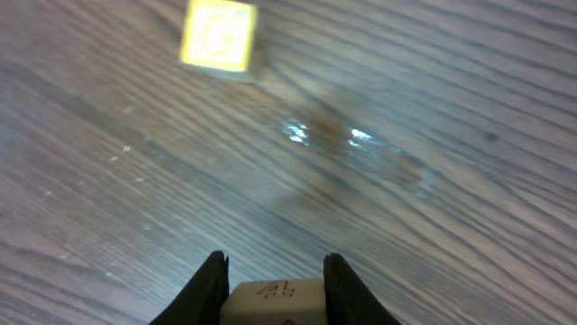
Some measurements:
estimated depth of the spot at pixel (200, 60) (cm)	13.2
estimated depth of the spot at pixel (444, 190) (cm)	15.2
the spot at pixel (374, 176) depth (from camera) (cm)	15.6
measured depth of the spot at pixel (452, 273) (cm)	15.5
